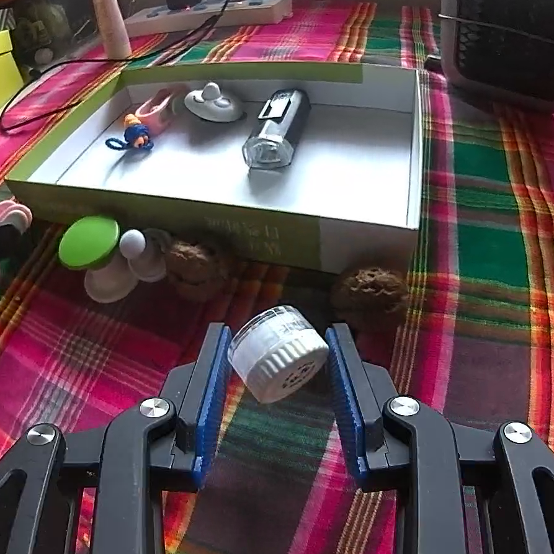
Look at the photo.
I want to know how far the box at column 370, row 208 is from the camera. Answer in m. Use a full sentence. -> The box at column 370, row 208 is at a depth of 0.189 m.
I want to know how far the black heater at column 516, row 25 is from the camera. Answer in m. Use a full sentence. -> The black heater at column 516, row 25 is at a depth of 0.196 m.
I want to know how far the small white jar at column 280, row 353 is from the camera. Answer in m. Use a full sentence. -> The small white jar at column 280, row 353 is at a depth of 0.102 m.
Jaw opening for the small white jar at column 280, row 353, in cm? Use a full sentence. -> A grasp on the small white jar at column 280, row 353 requires a jaw opening of about 2.6 cm.
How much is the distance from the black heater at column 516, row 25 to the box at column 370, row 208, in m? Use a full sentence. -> A straight line from the black heater at column 516, row 25 to the box at column 370, row 208 would be 0.180 m long.
